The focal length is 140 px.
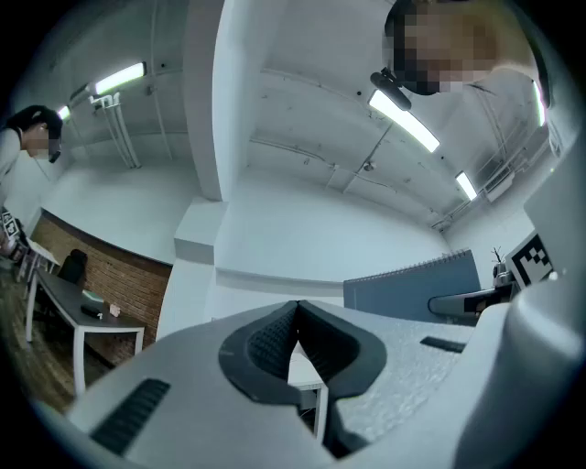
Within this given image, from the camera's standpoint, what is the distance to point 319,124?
1.660 m

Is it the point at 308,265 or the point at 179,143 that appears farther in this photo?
the point at 179,143

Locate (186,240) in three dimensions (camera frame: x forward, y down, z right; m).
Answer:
(1.077, 0.073, -0.989)

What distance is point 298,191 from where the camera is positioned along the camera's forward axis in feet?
6.739

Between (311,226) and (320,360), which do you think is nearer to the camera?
(320,360)

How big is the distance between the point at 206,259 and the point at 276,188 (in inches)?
52.67

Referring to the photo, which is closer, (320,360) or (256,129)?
(320,360)

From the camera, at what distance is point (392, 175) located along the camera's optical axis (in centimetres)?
218.3

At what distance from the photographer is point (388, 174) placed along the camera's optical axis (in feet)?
7.172

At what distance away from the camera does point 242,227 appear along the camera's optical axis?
150.6 cm

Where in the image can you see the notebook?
[412,285]

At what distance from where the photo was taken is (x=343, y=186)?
7.582ft

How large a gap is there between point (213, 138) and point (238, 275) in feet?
4.220

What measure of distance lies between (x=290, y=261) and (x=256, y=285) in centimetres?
44.3

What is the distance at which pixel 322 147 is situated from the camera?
1.948 m

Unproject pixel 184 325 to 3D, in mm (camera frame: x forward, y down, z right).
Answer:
(853, 791, -931)

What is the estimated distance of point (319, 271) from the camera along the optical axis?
1.485 meters

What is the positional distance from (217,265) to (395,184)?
3.242m
